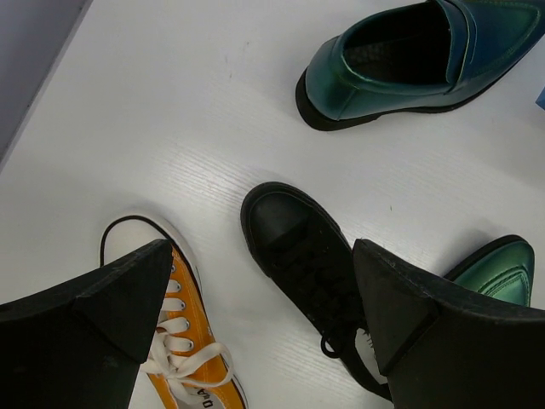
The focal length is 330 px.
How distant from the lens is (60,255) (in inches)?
13.10

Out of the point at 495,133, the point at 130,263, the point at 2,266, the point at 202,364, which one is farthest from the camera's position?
the point at 495,133

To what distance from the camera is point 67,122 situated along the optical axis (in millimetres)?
338

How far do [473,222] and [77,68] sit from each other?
18.41 inches

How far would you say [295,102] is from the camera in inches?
14.42

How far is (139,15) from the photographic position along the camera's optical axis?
35.0 centimetres

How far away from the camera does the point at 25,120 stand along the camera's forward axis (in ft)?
1.12

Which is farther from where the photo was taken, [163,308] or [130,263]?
[163,308]

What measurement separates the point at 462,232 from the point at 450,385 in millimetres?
362

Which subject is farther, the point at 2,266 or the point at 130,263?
the point at 2,266

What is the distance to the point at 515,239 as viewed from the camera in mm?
351

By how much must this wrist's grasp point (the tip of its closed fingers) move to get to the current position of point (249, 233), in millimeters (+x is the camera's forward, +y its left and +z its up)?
(171, 18, -7)

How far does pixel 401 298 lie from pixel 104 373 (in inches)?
3.40

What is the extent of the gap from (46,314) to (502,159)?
465 millimetres

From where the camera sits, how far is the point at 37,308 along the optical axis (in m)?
0.07

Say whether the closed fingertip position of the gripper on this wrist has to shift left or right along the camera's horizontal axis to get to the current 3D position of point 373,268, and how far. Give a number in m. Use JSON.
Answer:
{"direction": "right", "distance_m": 0.042}

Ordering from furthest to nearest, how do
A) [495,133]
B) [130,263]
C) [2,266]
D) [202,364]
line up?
[495,133] > [2,266] > [202,364] > [130,263]

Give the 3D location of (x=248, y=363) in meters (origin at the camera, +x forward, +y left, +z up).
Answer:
(0.350, 0.028, -0.163)

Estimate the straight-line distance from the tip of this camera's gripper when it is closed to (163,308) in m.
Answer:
0.17

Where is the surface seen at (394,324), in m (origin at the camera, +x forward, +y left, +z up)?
(0.101, -0.037, -0.035)

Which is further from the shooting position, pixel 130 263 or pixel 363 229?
pixel 363 229

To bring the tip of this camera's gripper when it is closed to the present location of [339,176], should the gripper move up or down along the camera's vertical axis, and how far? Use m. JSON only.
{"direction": "up", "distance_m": 0.052}

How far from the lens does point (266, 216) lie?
314 millimetres

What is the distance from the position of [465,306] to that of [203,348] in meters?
0.25

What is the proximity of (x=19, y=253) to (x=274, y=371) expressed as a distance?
11.27 inches

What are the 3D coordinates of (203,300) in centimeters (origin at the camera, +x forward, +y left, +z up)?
(34.7, 7.4, -9.5)

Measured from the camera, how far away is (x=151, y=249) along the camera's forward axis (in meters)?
0.13
